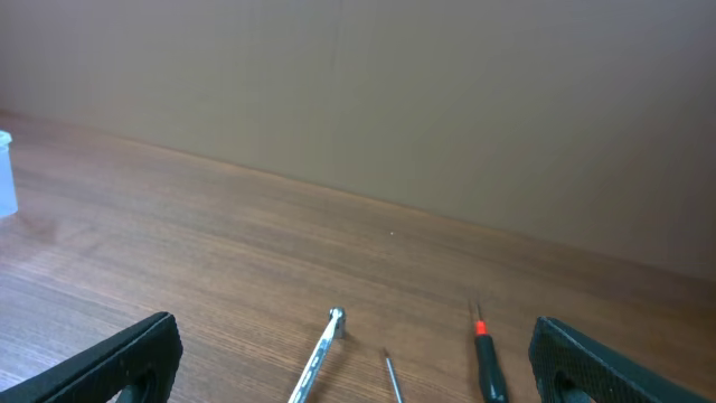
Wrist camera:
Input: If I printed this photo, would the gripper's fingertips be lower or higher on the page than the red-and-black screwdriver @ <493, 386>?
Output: higher
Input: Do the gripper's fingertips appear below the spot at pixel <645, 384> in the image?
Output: no
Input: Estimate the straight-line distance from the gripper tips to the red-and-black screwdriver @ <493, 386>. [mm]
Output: approx 267 millimeters
